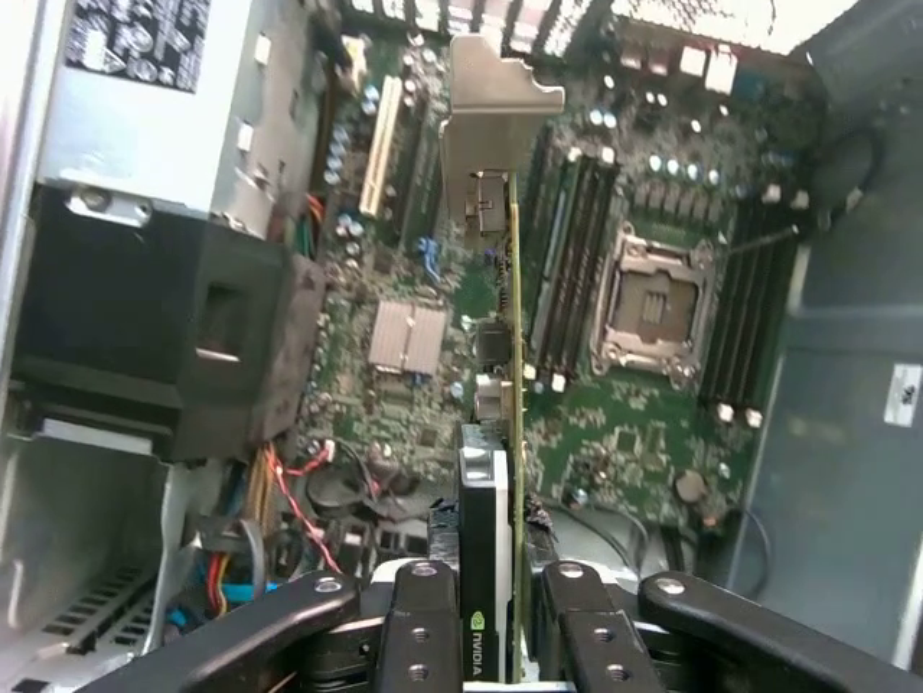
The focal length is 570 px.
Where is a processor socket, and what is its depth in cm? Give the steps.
Pixel: (658, 288)
Opposite edges: (643, 368), (665, 246)
Apparent span = sqrt((665 - 643)^2 + (368 - 246)^2) = 124 px
Actual span ≈ 8.3 cm
Depth = focal length * actual span / apparent span = 570 * 8.3 / 124 = 38.2 cm
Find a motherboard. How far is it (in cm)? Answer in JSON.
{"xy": [665, 202], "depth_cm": 37.6}
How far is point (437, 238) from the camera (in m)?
0.37
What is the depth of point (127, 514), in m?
0.35
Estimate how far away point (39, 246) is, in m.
0.22
